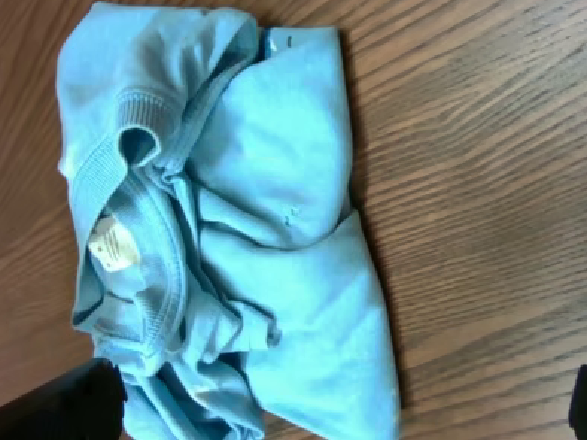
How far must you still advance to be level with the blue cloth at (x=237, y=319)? Looks like 0.114 meters.
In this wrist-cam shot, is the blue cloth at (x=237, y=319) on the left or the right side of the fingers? Left, that's it.
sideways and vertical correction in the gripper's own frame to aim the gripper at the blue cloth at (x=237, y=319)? Shift 0.053 meters to the left and 0.072 meters down.
